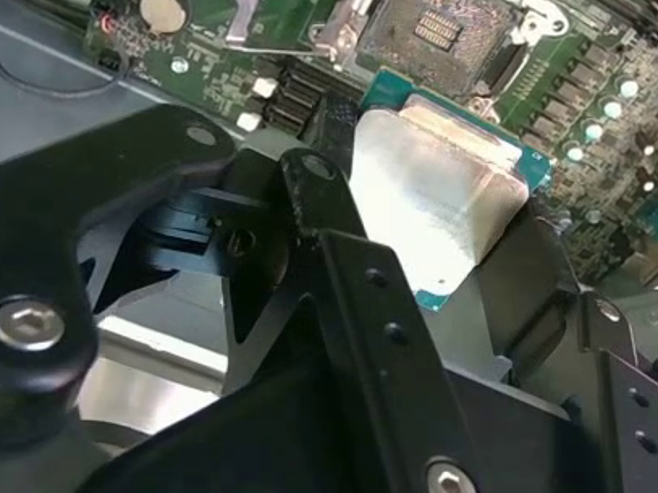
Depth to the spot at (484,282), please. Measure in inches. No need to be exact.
6
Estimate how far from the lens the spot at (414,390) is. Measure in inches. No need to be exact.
3
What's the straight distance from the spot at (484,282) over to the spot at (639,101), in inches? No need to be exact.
8
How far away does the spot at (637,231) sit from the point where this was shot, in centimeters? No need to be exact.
34
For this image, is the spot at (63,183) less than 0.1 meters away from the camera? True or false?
true
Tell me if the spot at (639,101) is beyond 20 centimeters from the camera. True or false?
true
